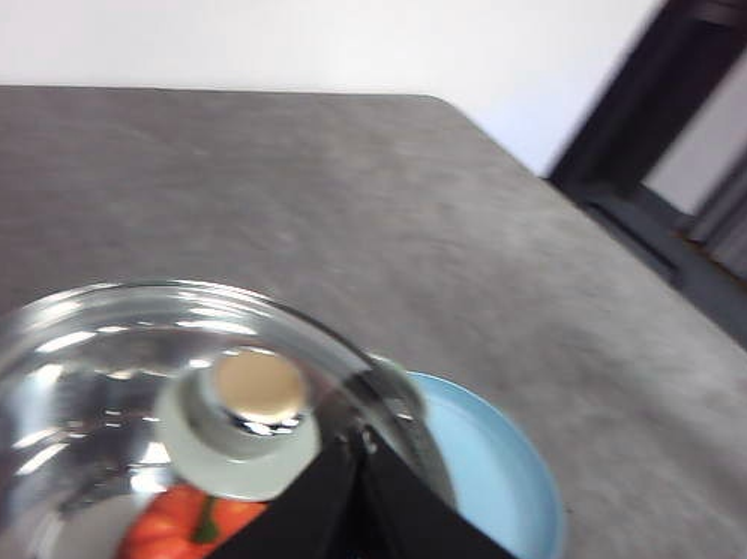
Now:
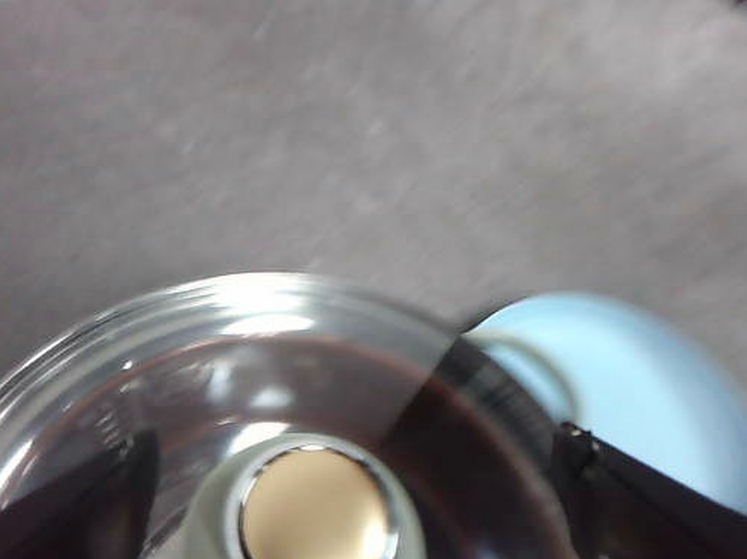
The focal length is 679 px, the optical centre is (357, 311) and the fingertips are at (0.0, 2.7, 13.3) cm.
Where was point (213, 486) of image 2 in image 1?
[182, 381]
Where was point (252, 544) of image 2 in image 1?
[216, 390]
